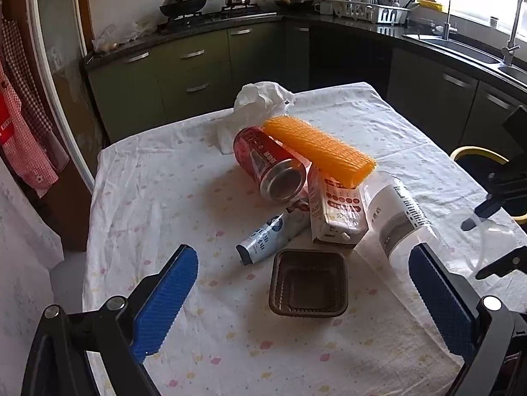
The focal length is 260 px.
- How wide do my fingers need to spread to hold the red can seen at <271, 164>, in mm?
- 52 millimeters
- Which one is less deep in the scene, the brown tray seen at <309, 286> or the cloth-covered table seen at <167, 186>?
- The brown tray
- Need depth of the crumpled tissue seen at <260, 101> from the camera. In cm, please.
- 43 centimeters
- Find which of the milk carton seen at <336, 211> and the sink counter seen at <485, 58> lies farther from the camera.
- The sink counter
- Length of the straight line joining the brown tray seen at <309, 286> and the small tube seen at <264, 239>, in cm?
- 7 centimeters
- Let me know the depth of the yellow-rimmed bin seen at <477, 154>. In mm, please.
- 514 millimeters
